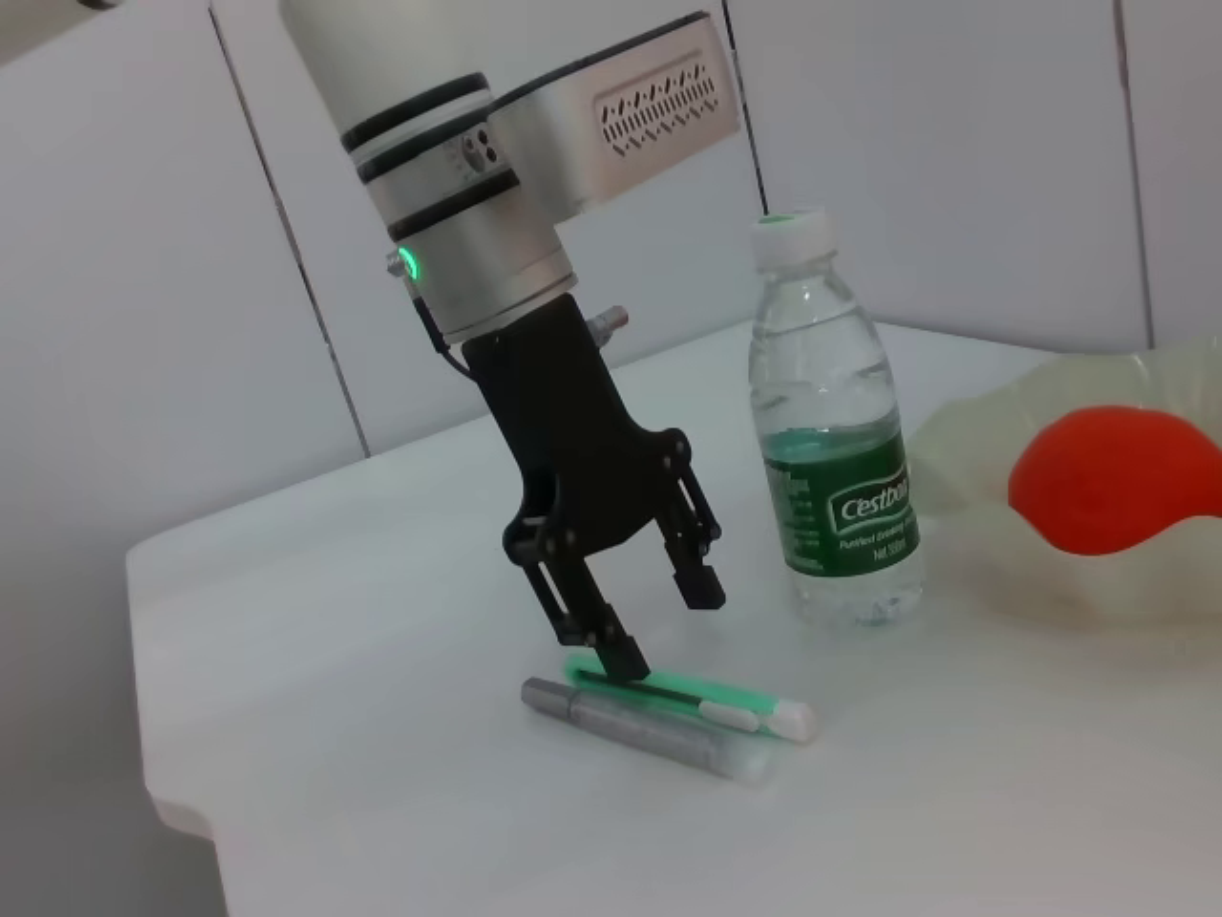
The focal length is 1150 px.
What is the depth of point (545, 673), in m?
0.534
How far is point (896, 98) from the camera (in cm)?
84.1
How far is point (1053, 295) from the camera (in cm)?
77.4
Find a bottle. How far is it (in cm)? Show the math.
Location: (825, 409)
Edges: (792, 216), (862, 623)
Size in the image = sqrt((862 - 792)**2 + (623 - 216)**2) = 413 px
Physical size ~ 17.5 cm
Depth = focal length * physical size / size in the image = 1150 * 17.5 / 413 = 48.7 cm
